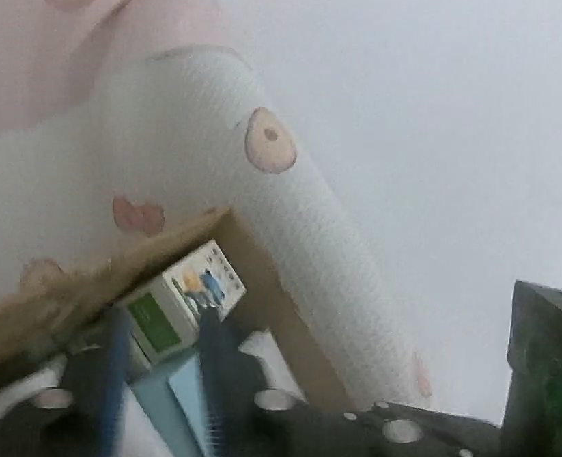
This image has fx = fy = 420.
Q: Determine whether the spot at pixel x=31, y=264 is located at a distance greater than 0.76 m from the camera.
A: No
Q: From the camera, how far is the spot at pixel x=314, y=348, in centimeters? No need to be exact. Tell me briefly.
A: The spot at pixel x=314, y=348 lies at roughly 33 cm from the camera.
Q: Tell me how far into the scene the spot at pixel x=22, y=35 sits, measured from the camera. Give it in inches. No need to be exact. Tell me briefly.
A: The distance from the camera to the spot at pixel x=22, y=35 is 13 in.
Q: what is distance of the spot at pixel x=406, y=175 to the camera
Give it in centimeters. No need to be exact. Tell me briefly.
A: From the lens, the spot at pixel x=406, y=175 is about 48 cm away.
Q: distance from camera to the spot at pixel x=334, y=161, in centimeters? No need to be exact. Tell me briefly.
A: The spot at pixel x=334, y=161 is at a depth of 45 cm.
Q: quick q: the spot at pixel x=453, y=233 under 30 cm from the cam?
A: No
